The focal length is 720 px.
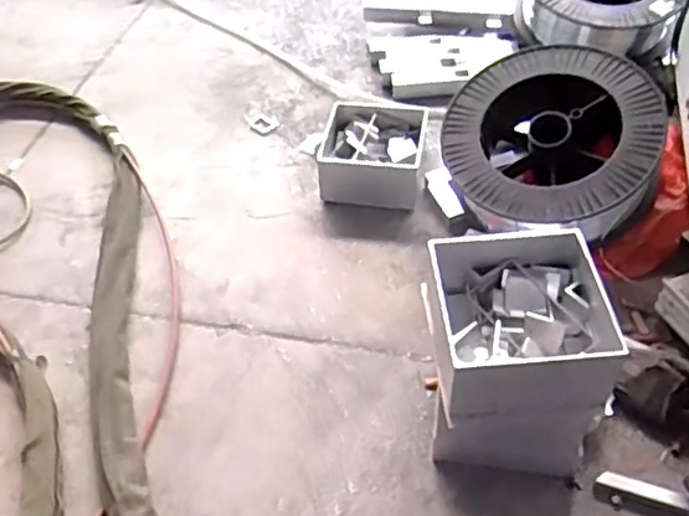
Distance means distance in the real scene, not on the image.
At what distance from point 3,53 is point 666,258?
50.50 inches

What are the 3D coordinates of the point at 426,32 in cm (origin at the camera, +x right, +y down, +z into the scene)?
(16.6, -45.7, 145.8)

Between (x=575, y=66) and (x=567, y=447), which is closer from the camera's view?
(x=567, y=447)

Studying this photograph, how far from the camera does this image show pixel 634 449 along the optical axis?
82.9cm

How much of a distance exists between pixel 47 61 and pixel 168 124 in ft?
1.11

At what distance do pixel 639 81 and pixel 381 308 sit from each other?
0.47m

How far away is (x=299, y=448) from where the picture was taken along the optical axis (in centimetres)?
83.9

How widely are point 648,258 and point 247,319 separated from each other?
57.3cm

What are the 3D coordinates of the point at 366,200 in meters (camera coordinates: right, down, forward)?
(0.034, -0.088, 1.103)

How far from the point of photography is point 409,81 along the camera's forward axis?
1.33m

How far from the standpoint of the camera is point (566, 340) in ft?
2.37

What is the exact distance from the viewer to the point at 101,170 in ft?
3.96

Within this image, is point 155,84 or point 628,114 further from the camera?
point 155,84

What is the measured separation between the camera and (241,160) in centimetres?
121.7

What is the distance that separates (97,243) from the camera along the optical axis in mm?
1076

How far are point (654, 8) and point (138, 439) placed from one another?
1081 mm

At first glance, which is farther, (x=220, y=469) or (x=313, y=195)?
(x=313, y=195)

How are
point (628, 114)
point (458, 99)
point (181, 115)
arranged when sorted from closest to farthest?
point (628, 114) → point (458, 99) → point (181, 115)

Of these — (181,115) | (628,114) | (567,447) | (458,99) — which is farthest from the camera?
(181,115)

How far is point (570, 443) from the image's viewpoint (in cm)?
77.0

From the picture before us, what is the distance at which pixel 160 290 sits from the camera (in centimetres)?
101.8

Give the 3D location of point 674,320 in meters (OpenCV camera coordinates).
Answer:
(0.416, 0.079, 0.906)

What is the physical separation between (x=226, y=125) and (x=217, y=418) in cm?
60.8
